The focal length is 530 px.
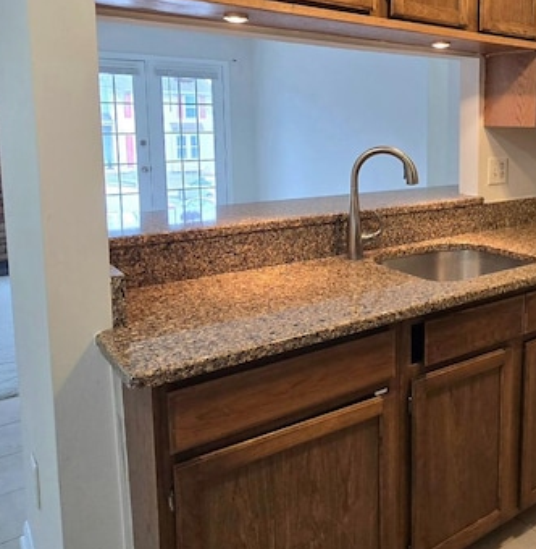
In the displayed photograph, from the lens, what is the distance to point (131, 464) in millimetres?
1334

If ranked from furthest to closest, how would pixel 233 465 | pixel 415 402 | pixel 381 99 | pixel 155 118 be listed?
pixel 155 118
pixel 381 99
pixel 415 402
pixel 233 465

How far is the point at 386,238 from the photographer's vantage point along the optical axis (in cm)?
203

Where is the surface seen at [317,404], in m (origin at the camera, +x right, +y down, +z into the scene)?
(0.12, 0.29, 1.31)

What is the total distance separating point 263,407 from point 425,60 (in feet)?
9.25

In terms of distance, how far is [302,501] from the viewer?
1353mm

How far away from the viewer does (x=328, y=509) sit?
1398 millimetres

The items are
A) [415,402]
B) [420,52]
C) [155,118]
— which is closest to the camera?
[415,402]

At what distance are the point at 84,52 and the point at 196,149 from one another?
16.2 ft

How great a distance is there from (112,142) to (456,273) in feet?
14.2

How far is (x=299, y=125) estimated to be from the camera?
16.4 feet

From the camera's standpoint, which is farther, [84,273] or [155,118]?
[155,118]

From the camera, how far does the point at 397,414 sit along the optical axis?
145 centimetres

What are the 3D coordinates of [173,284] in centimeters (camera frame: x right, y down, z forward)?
(-27, 2, 165)

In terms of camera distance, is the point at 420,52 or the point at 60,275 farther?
the point at 420,52

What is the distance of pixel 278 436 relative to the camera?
1269 millimetres

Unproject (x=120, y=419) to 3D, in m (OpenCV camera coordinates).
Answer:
(-0.34, 0.32, 1.38)

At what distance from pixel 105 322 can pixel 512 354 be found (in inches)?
46.8

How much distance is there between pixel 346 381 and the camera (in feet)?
4.37

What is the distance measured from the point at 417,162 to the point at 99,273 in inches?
107

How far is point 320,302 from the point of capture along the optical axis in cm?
142

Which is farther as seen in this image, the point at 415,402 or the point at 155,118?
the point at 155,118

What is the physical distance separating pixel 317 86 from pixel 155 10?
3391mm
